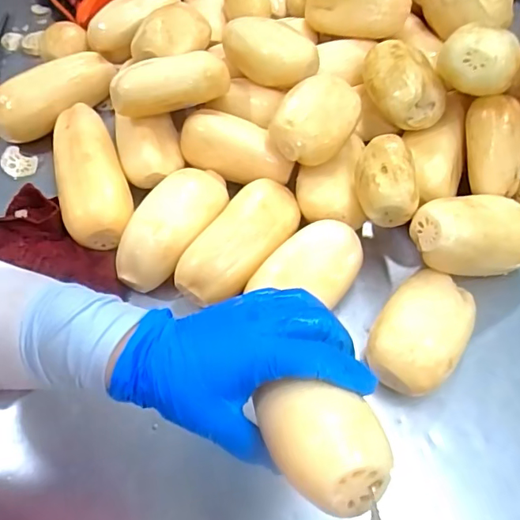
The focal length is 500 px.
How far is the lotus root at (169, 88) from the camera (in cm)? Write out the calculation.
Edges: (110, 96), (229, 70)
Real span ≈ 13.7 cm
Span in pixels = √((229 - 110)² + (96 - 70)²) = 122 px
Distance from the camera = focal length × real span / span in pixels = 500 × 13.7 / 122 = 56.1 cm
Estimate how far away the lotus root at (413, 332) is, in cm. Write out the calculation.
Edges: (451, 277), (389, 388)
Real span ≈ 12.1 cm
Span in pixels = √((451 - 389)² + (388 - 277)²) = 127 px
Distance from the camera = focal length × real span / span in pixels = 500 × 12.1 / 127 = 47.6 cm
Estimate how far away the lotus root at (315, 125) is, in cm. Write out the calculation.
Edges: (343, 79), (287, 159)
Real span ≈ 10.6 cm
Span in pixels = √((343 - 287)² + (159 - 79)²) = 98 px
Distance from the camera = focal length × real span / span in pixels = 500 × 10.6 / 98 = 54.1 cm
